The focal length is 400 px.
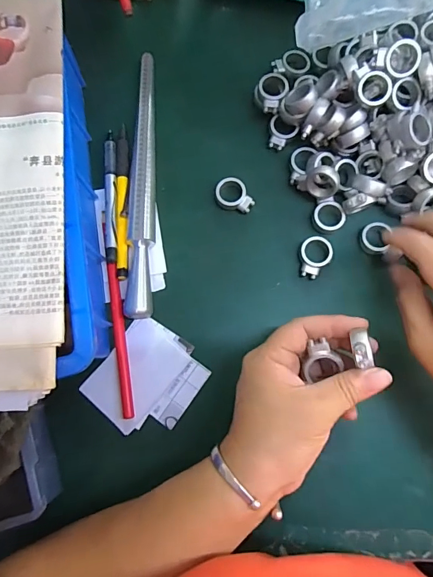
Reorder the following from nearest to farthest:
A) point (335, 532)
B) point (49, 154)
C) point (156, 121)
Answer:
point (49, 154)
point (335, 532)
point (156, 121)

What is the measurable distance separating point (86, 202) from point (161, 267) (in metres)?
0.08

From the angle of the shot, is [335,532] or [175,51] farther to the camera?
[175,51]

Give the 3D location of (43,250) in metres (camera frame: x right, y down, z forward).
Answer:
(-0.100, -0.022, 0.231)

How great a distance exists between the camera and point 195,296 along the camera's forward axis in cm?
32.9

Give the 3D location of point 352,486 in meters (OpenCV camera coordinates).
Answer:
(0.102, 0.149, 0.299)

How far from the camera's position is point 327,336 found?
25.8 cm

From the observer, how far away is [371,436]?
307 mm

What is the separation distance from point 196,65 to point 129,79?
2.49 inches

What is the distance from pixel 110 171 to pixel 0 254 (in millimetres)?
137

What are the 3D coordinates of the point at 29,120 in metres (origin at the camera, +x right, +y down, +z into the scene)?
(-0.112, -0.101, 0.240)

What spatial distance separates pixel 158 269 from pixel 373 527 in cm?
25.4

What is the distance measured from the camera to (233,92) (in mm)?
363

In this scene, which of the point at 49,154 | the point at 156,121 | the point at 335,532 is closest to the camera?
the point at 49,154

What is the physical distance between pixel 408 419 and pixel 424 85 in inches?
10.14

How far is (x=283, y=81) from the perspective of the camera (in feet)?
1.13

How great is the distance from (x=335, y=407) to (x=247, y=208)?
17.6 centimetres

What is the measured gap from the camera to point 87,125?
1.175 ft

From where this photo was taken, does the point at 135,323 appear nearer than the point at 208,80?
Yes

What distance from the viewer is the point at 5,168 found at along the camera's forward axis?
23.6 centimetres

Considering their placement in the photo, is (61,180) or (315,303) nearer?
(61,180)

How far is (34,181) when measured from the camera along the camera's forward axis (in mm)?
235

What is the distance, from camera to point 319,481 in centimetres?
30.1
